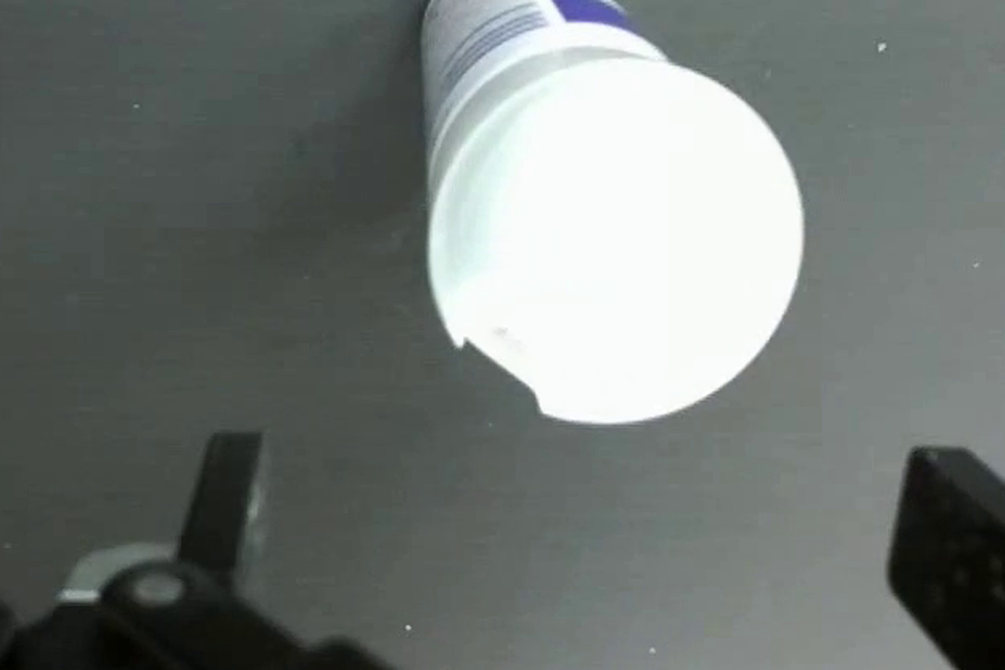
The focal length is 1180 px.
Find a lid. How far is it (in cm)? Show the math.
Pixel: (621, 201)
Endpoints: (511, 372), (732, 94)
Apparent size = √((732 - 511)² + (372 - 94)²) = 355 px
Real size ≈ 6.2 cm
Distance from the camera = focal length × real size / apparent size = 1180 × 6.2 / 355 = 20.6 cm
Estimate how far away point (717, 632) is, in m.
0.497
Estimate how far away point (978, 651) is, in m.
0.139
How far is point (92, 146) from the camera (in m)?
0.409
